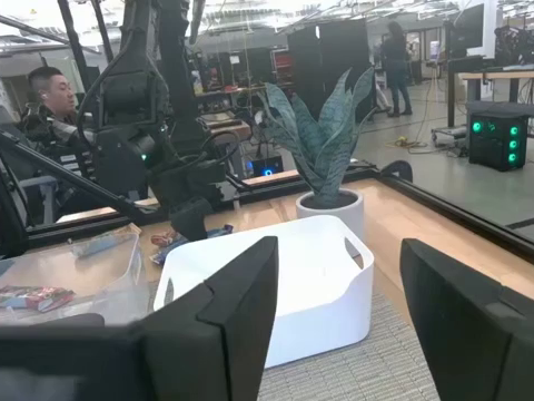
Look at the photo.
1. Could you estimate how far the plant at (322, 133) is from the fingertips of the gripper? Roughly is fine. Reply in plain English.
The distance separating the plant at (322, 133) from the fingertips is 0.39 m.
